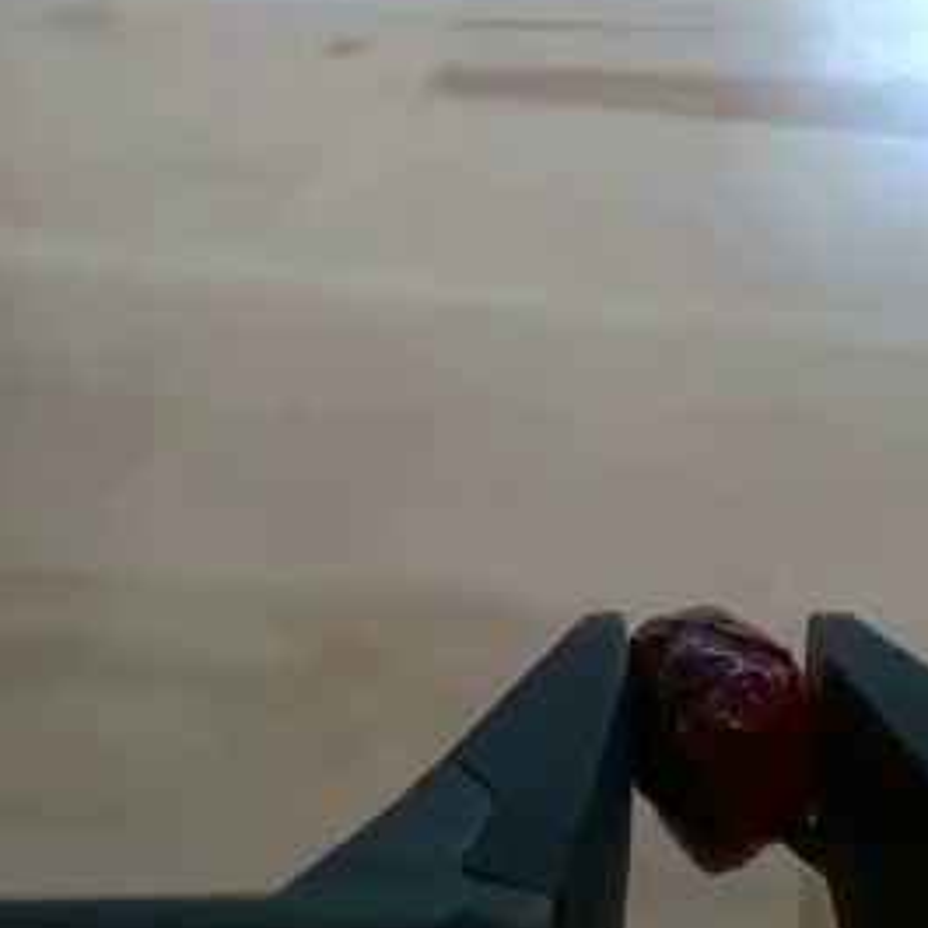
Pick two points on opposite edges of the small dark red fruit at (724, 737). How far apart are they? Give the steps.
Real size: about 2.2 cm
Edges: (720, 610), (729, 866)
Size in the image = sqrt((729 - 720)^2 + (866 - 610)^2) = 256 px
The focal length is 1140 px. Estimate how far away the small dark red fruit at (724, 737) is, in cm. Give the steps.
Distance from the camera = focal length * real size / size in the image = 1140 * 2.2 / 256 = 9.8 cm
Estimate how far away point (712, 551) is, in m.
0.150
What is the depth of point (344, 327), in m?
0.168
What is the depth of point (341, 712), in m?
0.138
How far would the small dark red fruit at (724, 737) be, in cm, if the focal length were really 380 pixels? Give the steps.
Distance from the camera = focal length * real size / size in the image = 380 * 2.2 / 256 = 3.3 cm
